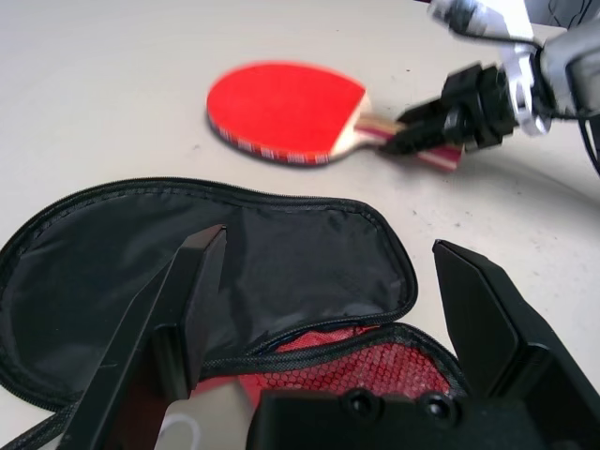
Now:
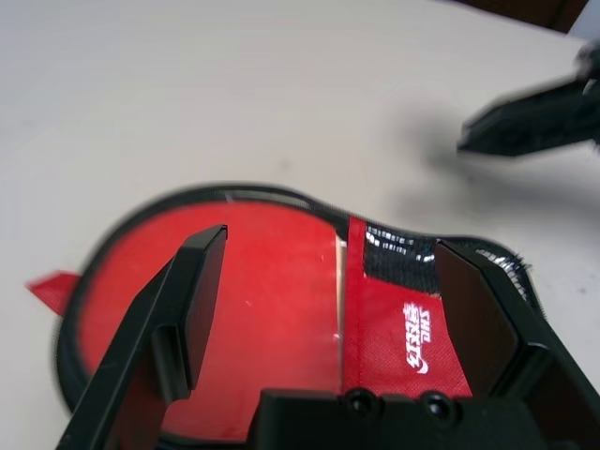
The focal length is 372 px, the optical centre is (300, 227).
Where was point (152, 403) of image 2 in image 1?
on the gripper
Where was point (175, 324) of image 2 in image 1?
on the gripper
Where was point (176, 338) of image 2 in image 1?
on the gripper
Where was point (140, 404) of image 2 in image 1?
on the gripper
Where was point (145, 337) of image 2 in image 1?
on the gripper
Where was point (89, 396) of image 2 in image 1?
on the gripper
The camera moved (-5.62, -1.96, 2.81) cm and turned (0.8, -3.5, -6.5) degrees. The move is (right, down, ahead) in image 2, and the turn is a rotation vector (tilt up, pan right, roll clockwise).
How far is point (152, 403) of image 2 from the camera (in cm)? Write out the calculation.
In image 1: it moves with the camera, so can't triangulate
Depth ≈ 7.7 cm
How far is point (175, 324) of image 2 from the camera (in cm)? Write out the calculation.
In image 1: it moves with the camera, so can't triangulate
Depth ≈ 7.7 cm
